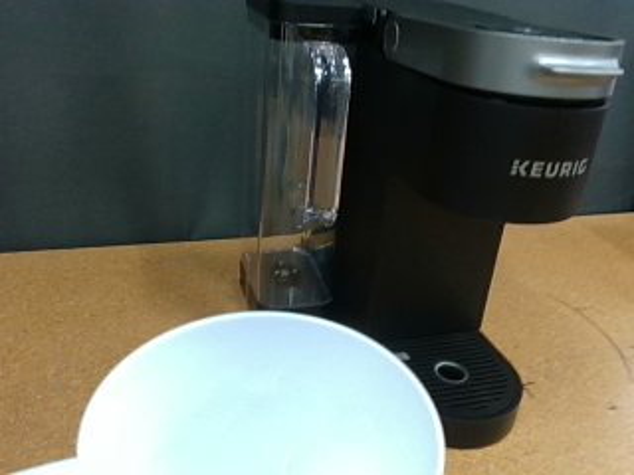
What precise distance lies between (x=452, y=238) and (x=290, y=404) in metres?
0.37

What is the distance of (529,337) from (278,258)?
27.7 centimetres

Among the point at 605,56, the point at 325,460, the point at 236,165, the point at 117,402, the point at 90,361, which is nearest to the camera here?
the point at 117,402

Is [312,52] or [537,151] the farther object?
[312,52]

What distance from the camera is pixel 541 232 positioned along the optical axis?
881mm

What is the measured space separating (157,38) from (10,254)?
0.942 feet

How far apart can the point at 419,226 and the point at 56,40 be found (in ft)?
1.38

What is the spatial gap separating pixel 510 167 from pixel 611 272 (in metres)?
0.49

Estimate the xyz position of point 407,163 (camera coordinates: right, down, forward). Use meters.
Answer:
(0.058, -0.053, 0.439)

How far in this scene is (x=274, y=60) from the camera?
481 millimetres

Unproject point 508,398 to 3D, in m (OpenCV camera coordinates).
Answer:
(0.147, 0.131, 0.494)

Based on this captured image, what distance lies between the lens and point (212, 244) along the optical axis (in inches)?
29.16

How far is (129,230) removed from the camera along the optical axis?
0.73 metres

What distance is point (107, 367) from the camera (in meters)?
0.52

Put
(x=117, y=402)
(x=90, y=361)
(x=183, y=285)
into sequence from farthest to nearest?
(x=183, y=285) > (x=90, y=361) > (x=117, y=402)

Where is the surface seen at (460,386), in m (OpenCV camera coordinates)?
(0.110, 0.123, 0.501)

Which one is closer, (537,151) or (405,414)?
(405,414)

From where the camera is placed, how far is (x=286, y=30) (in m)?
0.46

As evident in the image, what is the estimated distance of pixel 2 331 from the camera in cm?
55.1

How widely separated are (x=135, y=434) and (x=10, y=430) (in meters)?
0.38

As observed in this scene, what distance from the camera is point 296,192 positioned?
508 millimetres

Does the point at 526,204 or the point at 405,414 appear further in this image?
the point at 526,204

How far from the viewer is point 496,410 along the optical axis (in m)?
0.48
